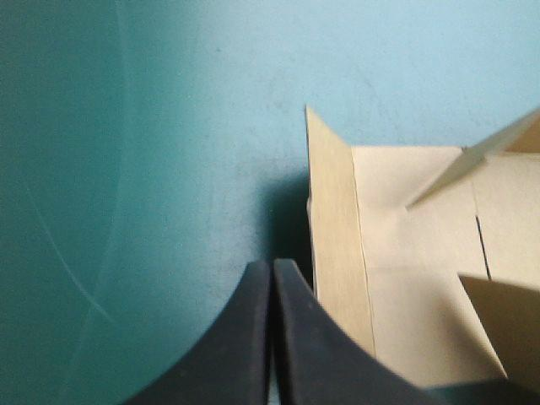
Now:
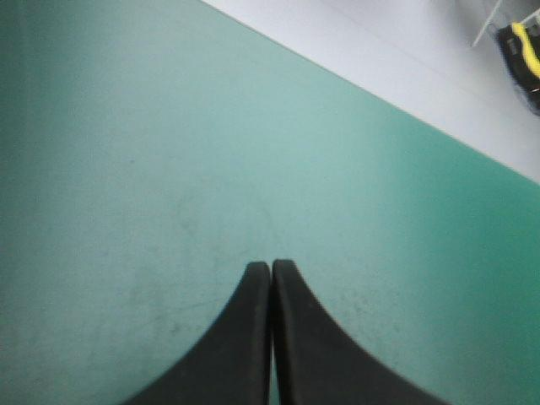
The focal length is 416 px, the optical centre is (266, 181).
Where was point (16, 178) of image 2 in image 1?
[121, 80]
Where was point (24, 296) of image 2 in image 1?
[144, 177]
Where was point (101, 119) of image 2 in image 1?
[184, 14]
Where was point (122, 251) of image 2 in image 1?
[221, 134]
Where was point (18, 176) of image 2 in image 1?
[122, 78]
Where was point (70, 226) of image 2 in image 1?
[172, 116]
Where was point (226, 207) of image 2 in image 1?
[321, 82]
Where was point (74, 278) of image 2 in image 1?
[182, 160]
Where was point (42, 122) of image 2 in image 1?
[133, 27]
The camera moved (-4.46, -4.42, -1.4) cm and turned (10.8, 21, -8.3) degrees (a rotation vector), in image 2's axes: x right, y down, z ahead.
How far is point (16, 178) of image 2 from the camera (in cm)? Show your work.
In image 1: (121, 80)
Lens distortion: small
With the camera's turn undone = (121, 80) rotated by (-10.8, -21, 8.3) degrees = (-60, 112)
Shift in x = -60 - 16 = -76 px
Pixels from centre = -60 - 266 = -326 px
Depth = (focal length × move right - pixels from centre × move ahead) / shift = (416 × (-4.46) - (-326) × (-1.4)) / (-76) = (-1855.36 - 456.4) / (-76) = -2311.76 / (-76) = 30.4 cm
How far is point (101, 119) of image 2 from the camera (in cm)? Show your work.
In image 1: (184, 14)
Lens distortion: small
With the camera's turn undone = (184, 14) rotated by (-10.8, -21, 8.3) degrees = (40, 61)
Shift in x = 40 - 101 = -61 px
Pixels from centre = 40 - 266 = -226 px
Depth = (focal length × move right - pixels from centre × move ahead) / shift = (416 × (-4.46) - (-226) × (-1.4)) / (-61) = (-1855.36 - 316.4) / (-61) = -2171.76 / (-61) = 35.6 cm
